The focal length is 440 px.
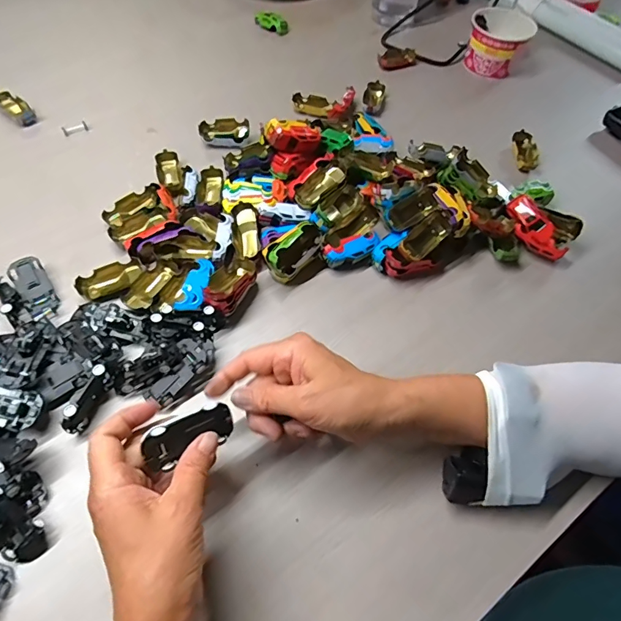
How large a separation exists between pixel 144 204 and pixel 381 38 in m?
0.521

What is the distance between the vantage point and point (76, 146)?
562mm

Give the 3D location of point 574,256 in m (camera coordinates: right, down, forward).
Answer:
(0.304, -0.062, 0.501)

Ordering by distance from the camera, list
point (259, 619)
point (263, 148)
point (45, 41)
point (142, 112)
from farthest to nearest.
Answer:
1. point (45, 41)
2. point (142, 112)
3. point (263, 148)
4. point (259, 619)

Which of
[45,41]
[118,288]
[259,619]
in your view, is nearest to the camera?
[259,619]

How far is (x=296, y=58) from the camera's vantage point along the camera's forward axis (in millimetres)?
701

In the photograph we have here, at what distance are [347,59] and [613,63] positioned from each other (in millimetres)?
407

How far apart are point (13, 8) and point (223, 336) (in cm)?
75.2

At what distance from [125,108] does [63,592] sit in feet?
1.884

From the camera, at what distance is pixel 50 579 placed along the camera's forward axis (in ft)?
1.052

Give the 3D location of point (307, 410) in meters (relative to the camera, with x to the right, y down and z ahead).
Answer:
(-0.002, 0.069, 0.301)

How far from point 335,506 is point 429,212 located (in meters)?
0.323

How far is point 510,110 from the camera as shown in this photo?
2.299ft

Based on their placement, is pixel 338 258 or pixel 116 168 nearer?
pixel 338 258

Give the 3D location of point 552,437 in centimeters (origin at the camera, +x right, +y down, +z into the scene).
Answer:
(17.9, 9.4, 32.2)

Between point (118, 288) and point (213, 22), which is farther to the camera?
point (213, 22)

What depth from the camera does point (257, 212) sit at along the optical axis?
0.473 meters

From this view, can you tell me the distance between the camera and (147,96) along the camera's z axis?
0.630m

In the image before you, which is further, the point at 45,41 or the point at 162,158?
the point at 45,41

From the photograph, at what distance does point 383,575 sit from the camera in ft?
1.067

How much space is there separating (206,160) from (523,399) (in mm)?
464

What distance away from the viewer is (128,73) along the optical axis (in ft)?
2.148

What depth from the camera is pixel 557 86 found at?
0.655 m
